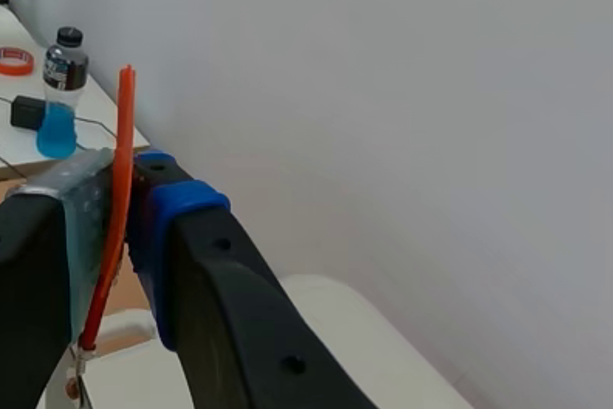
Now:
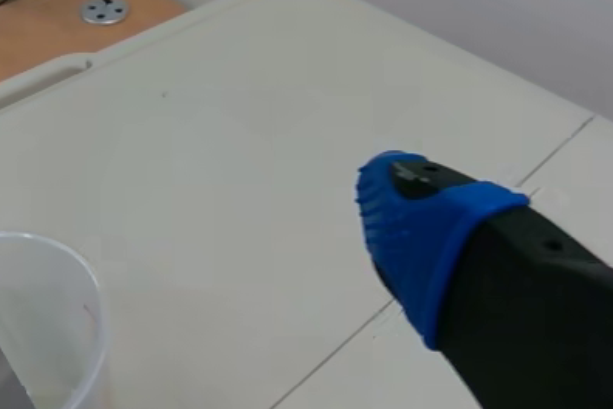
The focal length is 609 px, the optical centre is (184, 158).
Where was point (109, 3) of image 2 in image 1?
hidden
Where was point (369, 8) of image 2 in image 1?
[393, 328]
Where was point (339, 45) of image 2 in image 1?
[364, 364]
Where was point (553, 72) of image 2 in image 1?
out of view
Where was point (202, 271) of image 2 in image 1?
out of view
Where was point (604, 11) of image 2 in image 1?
[587, 383]
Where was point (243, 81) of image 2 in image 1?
hidden
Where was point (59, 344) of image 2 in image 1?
out of view
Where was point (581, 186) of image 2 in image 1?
out of view
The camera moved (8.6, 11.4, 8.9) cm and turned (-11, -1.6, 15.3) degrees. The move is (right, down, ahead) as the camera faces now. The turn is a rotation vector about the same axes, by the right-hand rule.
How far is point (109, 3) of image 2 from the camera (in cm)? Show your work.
In image 1: hidden, so can't triangulate
Depth by eye ≈ 91.9 cm
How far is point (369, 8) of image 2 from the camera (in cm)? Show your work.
In image 1: (393, 328)
Lens distortion: small
With the camera's turn undone = (393, 328) rotated by (11, 1.6, -15.3) degrees = (428, 148)
Disparity in y = 148 - 8 = 140 px
Pixels from centre = 148 - 158 = -10 px
Depth = (focal length * move down - pixels from centre * move ahead) / disparity = (609 * 11.4 - (-10) * 8.9) / 140 = (6942.6 - (-89)) / 140 = 7031.6 / 140 = 50.2 cm
